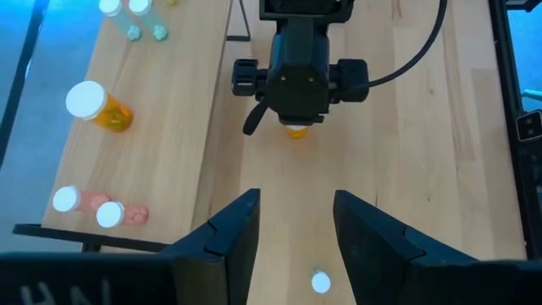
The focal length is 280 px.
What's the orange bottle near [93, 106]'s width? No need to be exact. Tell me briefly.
4 centimeters wide.
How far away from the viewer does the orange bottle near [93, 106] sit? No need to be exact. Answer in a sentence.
I'd say 32 centimeters.
